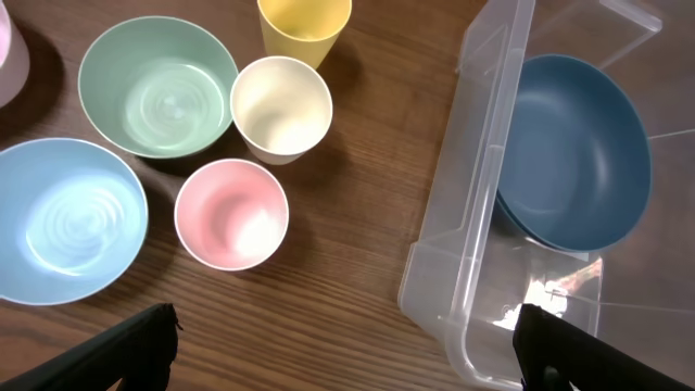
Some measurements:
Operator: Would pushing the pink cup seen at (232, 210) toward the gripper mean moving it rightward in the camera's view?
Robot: Yes
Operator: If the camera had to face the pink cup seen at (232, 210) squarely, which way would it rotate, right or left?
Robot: Left
